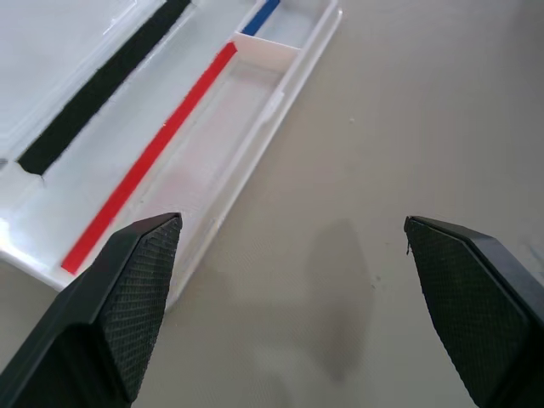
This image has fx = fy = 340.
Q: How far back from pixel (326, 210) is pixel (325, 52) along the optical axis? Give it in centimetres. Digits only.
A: 3.6
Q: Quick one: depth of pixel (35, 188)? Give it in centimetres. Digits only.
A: 14.4
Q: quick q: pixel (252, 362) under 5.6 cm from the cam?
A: no
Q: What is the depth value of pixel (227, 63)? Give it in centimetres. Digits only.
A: 17.2
